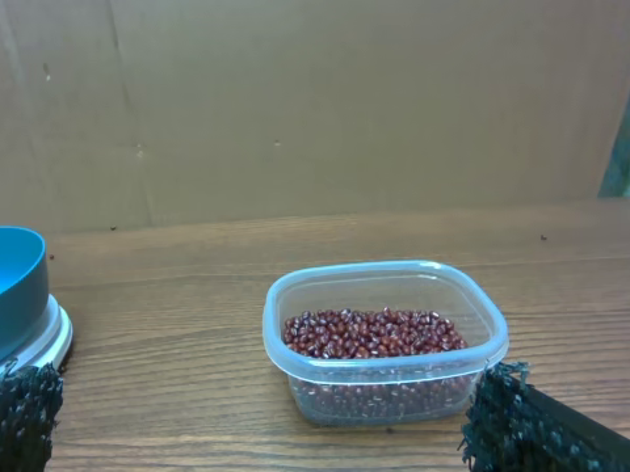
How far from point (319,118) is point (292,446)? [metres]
0.415m
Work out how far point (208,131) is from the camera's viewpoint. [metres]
0.565m
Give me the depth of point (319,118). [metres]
0.573m
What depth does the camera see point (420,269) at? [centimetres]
35.4cm
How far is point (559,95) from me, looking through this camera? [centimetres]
59.4cm
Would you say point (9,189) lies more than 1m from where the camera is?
no
